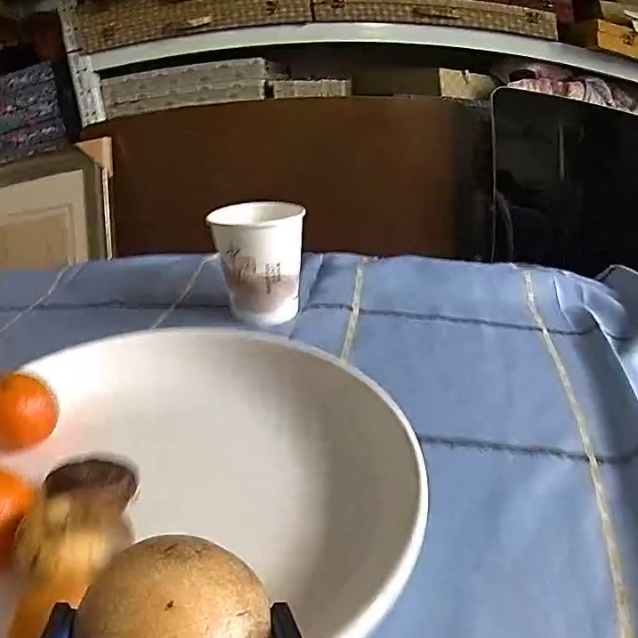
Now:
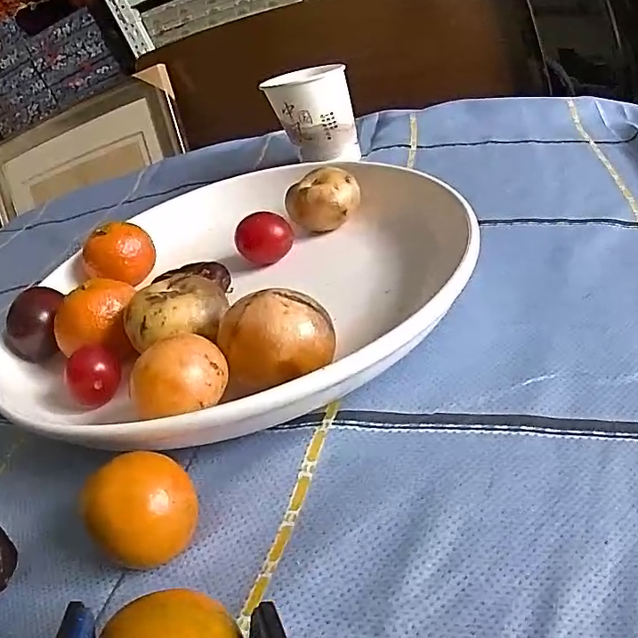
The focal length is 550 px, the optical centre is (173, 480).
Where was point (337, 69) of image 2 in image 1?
[295, 216]
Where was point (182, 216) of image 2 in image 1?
[96, 371]
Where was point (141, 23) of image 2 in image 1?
[98, 90]
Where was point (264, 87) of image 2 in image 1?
[212, 222]
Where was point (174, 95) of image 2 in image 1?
[112, 174]
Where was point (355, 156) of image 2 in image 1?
[291, 313]
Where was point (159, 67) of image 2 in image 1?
[105, 140]
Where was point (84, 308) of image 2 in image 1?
out of view
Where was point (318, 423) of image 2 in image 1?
out of view
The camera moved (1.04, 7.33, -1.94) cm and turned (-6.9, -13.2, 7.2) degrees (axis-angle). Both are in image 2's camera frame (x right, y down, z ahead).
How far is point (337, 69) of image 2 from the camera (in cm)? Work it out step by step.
Match in image 1: (295, 216)
Lens distortion: too large to triangulate
Estimated depth: about 32.4 cm
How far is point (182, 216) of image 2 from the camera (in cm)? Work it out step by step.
Match in image 1: (96, 371)
Lens distortion: too large to triangulate
Estimated depth: about 34.4 cm
